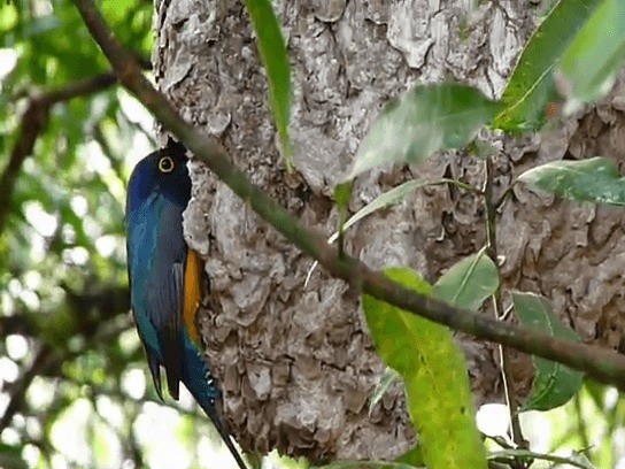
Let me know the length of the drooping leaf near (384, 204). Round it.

Approx. 9 cm.

